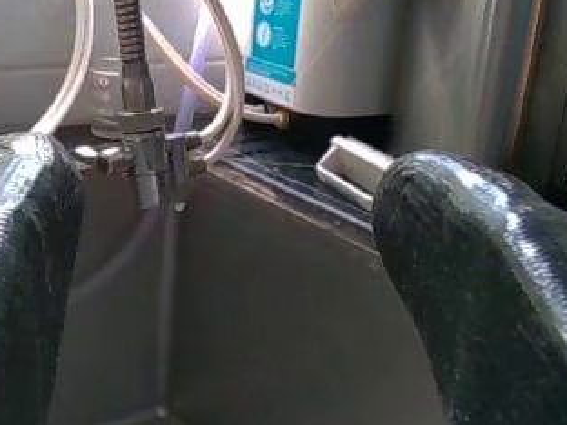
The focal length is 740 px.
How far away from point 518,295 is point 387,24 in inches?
17.82

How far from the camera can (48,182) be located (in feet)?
0.281

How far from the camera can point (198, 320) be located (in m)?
0.544

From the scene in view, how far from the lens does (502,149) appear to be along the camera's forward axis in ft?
1.526

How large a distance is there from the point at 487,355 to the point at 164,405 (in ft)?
1.784

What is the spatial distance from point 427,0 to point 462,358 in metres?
0.426

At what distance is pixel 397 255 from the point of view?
10.5 centimetres

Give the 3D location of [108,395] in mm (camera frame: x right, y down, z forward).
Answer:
(-135, 139, 571)

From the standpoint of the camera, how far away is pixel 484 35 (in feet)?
1.473

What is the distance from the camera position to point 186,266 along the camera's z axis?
546 millimetres

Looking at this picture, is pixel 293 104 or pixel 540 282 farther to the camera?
pixel 293 104

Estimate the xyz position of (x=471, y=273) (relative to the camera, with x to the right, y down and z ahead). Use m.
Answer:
(0.020, 0.006, 0.083)

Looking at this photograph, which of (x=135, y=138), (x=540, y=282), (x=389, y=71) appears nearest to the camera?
(x=540, y=282)

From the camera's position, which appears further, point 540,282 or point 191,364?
point 191,364

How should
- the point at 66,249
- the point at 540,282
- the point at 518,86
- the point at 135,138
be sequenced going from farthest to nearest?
the point at 518,86
the point at 135,138
the point at 66,249
the point at 540,282

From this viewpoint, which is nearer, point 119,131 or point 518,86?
point 119,131

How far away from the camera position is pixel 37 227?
0.077 metres

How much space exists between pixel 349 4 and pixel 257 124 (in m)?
0.130

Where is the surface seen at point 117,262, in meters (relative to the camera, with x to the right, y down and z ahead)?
(-0.121, 0.035, 0.533)

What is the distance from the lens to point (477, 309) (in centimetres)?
8.2

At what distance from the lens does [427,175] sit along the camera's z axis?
0.316 feet

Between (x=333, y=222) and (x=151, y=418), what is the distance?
0.263m
